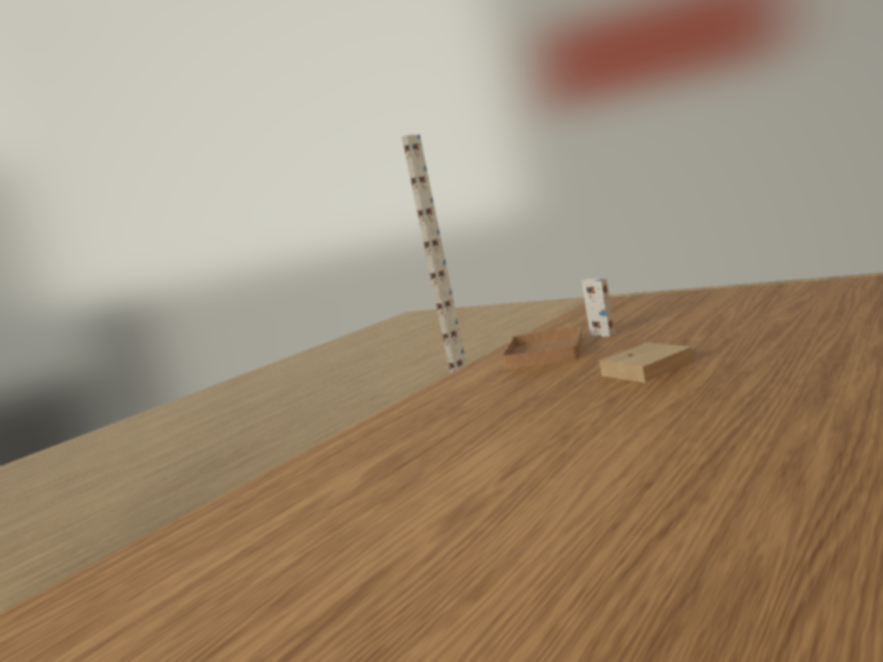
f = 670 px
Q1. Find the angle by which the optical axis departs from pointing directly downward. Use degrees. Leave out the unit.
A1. 80

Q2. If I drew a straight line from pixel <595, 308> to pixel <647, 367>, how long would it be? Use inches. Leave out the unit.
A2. 11.4

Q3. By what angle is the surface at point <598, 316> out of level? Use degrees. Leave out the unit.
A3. 90

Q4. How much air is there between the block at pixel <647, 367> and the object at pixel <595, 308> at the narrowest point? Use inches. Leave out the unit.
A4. 6.4

